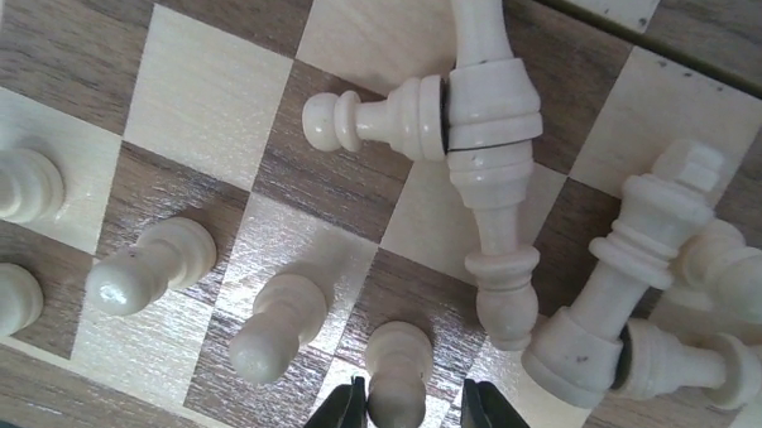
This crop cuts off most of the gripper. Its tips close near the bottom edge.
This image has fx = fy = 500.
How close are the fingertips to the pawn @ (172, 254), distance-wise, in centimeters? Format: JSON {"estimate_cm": 5.7}
